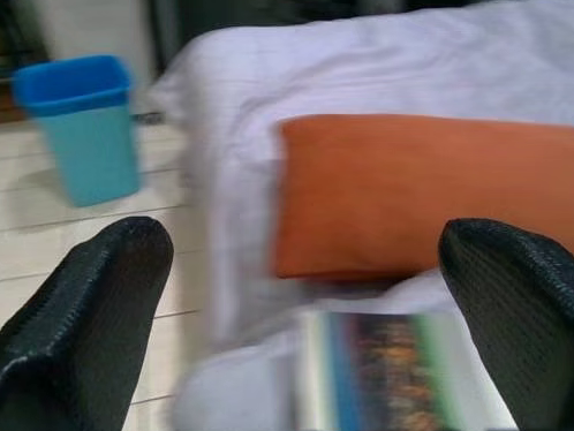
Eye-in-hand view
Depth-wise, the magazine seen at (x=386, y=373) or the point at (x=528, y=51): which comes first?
the magazine seen at (x=386, y=373)
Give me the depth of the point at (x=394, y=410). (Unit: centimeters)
31.2 centimeters
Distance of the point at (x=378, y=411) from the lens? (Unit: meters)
0.309 meters
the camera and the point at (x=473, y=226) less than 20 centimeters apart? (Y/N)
Y
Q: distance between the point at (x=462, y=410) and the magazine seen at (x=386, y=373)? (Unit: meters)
0.054 meters
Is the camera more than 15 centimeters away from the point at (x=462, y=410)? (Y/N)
Y
